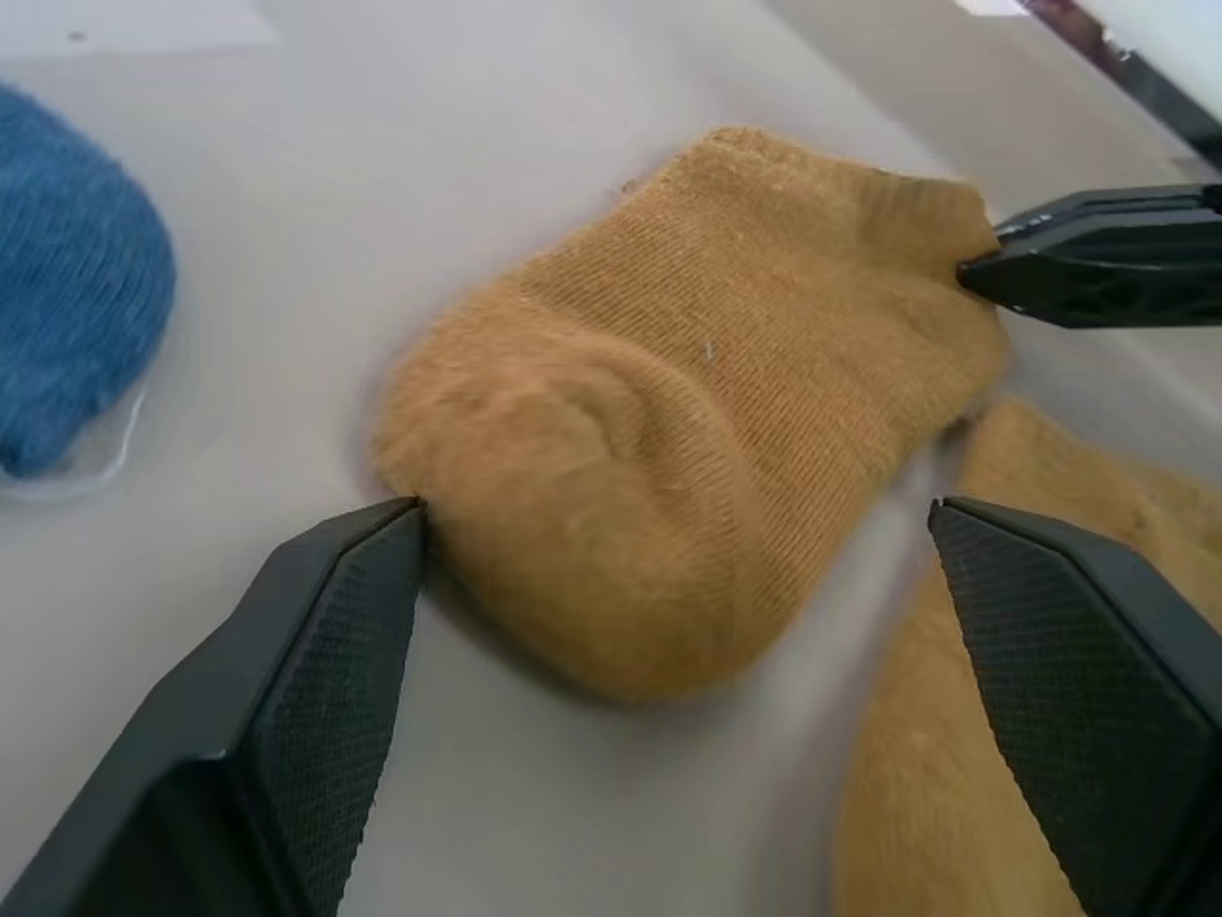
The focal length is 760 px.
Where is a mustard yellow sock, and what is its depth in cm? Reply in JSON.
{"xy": [646, 430], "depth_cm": 10.5}
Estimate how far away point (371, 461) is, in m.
0.104
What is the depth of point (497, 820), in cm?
8.9
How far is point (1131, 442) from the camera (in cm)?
21.7
